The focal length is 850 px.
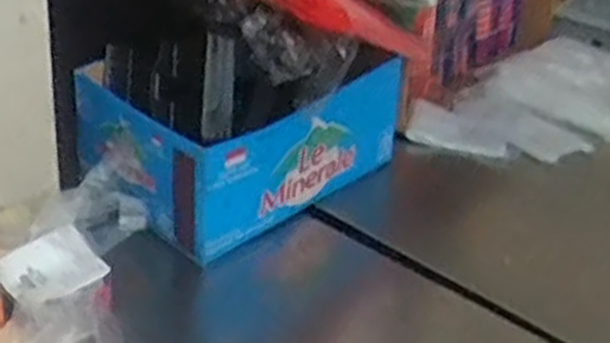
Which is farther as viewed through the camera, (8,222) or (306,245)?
(306,245)

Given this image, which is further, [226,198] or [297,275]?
[297,275]

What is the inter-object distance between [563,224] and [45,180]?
2.950 ft

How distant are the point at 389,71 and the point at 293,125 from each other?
0.593 ft

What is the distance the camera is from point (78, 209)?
92.2 centimetres

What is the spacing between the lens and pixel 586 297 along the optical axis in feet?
5.33

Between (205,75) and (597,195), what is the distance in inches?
30.70

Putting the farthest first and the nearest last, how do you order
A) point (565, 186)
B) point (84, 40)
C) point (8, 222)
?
1. point (565, 186)
2. point (84, 40)
3. point (8, 222)

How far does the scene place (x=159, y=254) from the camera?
1088 millimetres

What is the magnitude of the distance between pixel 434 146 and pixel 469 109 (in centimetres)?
15.1

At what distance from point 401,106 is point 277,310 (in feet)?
1.12

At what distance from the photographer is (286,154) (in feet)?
3.46

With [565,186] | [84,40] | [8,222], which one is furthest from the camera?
[565,186]

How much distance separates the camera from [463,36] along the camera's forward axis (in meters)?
1.52

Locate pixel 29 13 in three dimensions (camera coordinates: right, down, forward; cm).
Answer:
(-30.2, -17.3, 91.0)

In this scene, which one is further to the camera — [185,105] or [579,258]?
[579,258]

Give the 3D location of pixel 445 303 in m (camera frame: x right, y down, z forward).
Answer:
(0.173, 0.163, 1.080)

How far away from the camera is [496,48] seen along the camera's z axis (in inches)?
63.46

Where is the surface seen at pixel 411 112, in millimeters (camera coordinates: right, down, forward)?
(160, -90, 1313)

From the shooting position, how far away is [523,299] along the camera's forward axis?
1611 millimetres

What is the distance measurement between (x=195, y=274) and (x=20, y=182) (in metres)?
0.26

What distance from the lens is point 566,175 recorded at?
142.7 centimetres

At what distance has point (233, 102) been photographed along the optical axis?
0.97m
